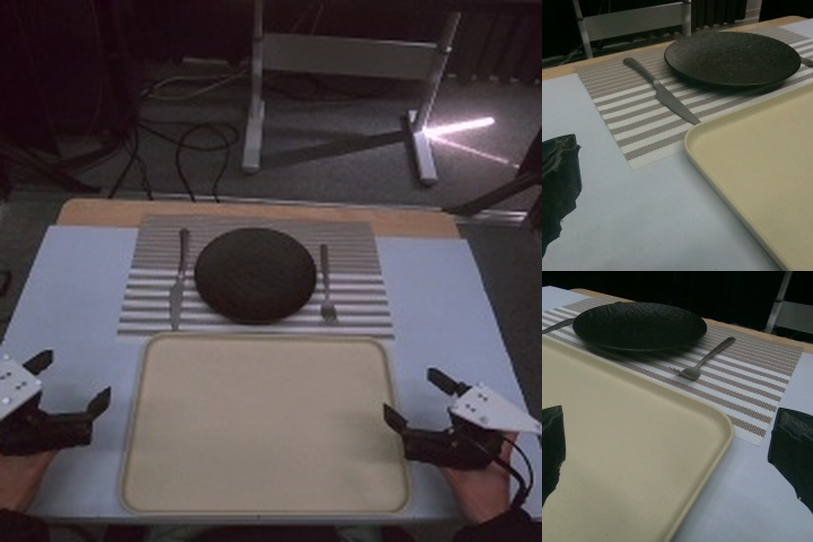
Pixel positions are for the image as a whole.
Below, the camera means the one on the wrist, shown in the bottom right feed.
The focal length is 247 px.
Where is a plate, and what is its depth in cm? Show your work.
Pixel: (640, 324)
Edge pixels: (573, 326), (706, 326)
Size in the image = 706 - 573 = 133 px
Physical size ≈ 20.3 cm
Distance from the camera = focal length * physical size / size in the image = 247 * 20.3 / 133 = 37.7 cm
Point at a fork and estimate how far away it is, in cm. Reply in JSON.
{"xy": [702, 359], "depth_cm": 33.4}
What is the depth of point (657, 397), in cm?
26.3
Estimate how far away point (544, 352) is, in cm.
33.8
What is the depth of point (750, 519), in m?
0.165
